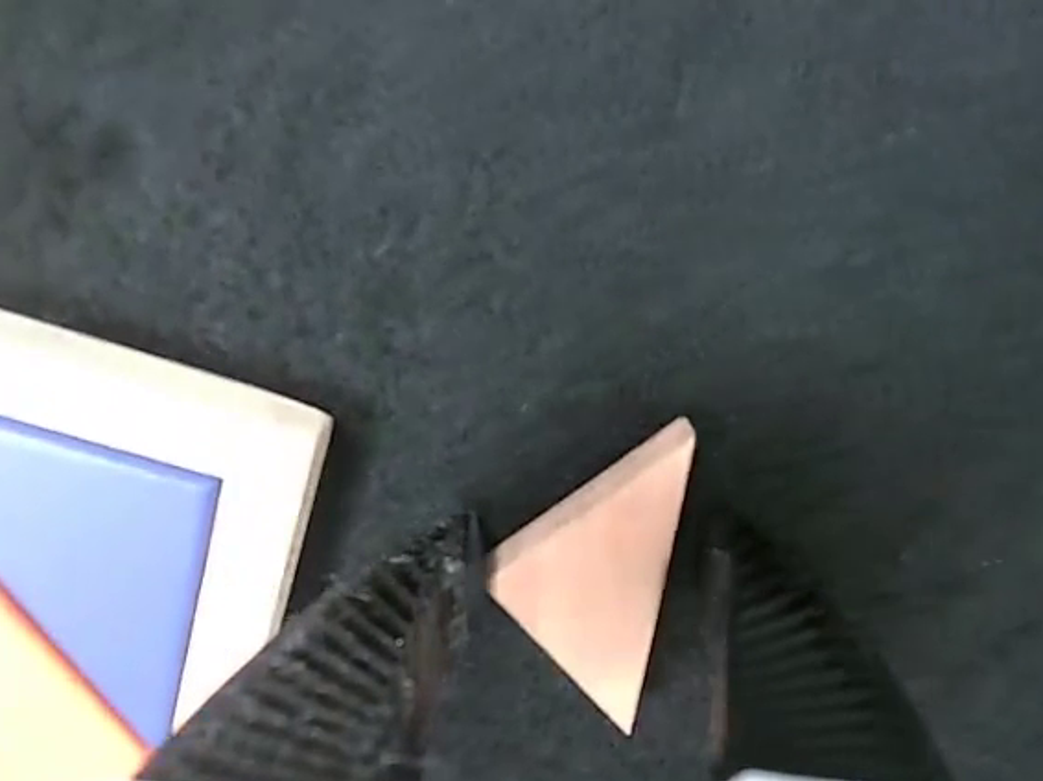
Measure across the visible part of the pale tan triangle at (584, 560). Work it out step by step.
Real size ~ 2.4 cm
Edges: (502, 542), (666, 578)
Size in pixels = sqrt((666 - 502)**2 + (578 - 542)**2) = 168 px
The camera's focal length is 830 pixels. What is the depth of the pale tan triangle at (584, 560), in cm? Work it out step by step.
Depth = focal length * real size / size in pixels = 830 * 2.4 / 168 = 11.9 cm
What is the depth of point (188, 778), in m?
0.081
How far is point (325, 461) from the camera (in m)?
0.116
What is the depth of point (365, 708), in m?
0.091
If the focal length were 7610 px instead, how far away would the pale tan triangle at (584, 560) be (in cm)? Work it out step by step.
Depth = focal length * real size / size in pixels = 7610 * 2.4 / 168 = 108.7 cm
